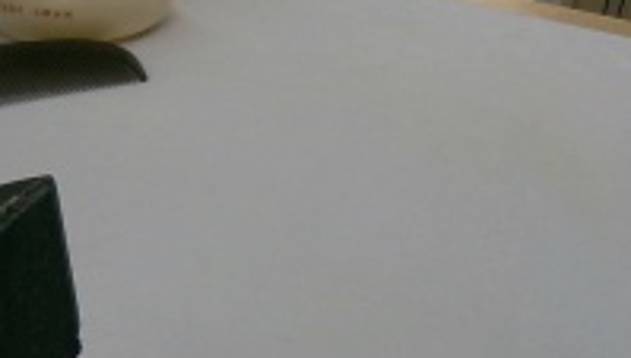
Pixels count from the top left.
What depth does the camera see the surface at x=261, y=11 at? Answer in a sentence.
From the viewpoint of this photo, the surface at x=261, y=11 is 428 millimeters away.
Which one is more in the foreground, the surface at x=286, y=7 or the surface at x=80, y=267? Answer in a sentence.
Comparing how far the surface at x=286, y=7 and the surface at x=80, y=267 are from the camera, the nearer is the surface at x=80, y=267.
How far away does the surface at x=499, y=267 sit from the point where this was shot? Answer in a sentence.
Relative to the camera, the surface at x=499, y=267 sits at a depth of 218 millimeters.
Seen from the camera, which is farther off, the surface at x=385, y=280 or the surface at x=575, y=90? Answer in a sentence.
Out of the surface at x=385, y=280 and the surface at x=575, y=90, the one further from the camera is the surface at x=575, y=90.
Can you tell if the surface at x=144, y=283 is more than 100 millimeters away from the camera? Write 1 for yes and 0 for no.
1
